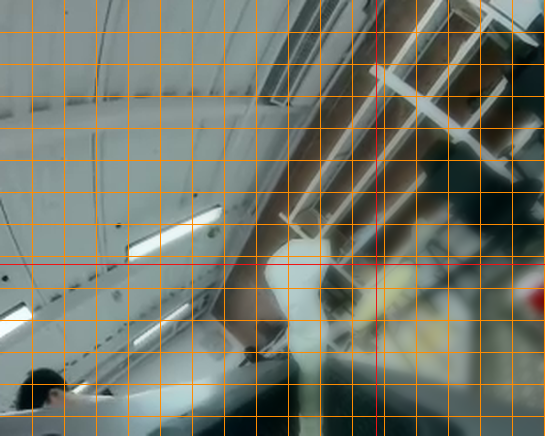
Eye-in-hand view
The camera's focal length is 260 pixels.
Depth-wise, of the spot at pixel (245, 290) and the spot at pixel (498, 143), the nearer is the spot at pixel (498, 143).
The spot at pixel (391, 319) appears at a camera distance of 9.7 feet.
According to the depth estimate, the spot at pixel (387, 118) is 9.1 feet from the camera.
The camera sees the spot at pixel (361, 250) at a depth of 10.9 feet.
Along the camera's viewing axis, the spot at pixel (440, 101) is 7.7 feet out.
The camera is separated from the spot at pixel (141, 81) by 5.8 feet.
